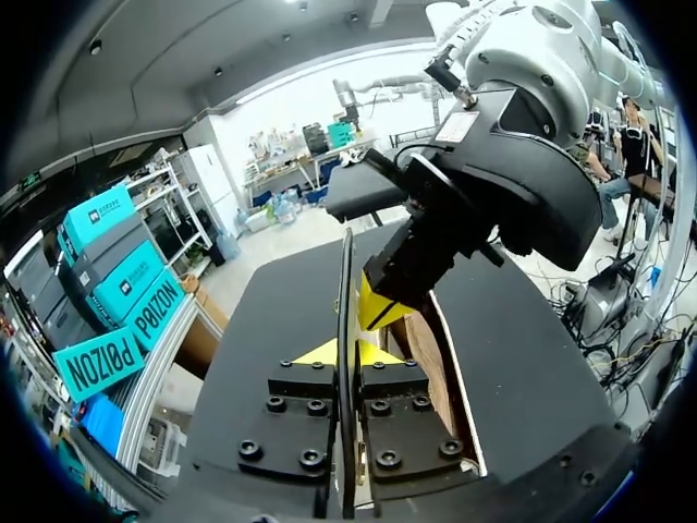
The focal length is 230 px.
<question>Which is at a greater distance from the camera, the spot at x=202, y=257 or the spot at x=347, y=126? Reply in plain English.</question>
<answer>the spot at x=347, y=126</answer>
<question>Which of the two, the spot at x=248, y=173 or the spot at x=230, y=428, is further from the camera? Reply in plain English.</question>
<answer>It's the spot at x=248, y=173.</answer>
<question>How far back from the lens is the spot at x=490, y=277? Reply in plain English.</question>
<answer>That's 1.3 feet.</answer>
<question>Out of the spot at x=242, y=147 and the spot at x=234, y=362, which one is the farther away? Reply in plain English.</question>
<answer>The spot at x=242, y=147 lies farther out.</answer>
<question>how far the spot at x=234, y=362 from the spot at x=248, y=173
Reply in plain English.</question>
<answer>Around 15.6 feet, point to point.</answer>
